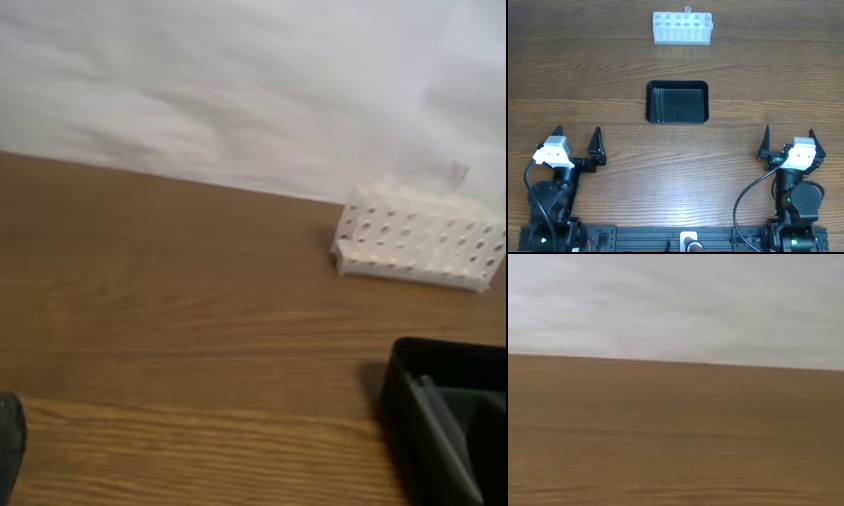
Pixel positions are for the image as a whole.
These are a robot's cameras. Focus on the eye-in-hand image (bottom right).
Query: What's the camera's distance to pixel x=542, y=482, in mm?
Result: That's 392 millimeters.
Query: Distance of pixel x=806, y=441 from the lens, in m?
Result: Close to 0.53 meters.
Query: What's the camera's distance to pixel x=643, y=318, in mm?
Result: It's roughly 627 millimeters from the lens.
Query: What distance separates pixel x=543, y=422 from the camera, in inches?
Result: About 19 inches from the camera.
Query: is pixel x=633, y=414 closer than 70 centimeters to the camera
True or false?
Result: True
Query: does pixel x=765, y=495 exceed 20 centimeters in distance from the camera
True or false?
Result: True
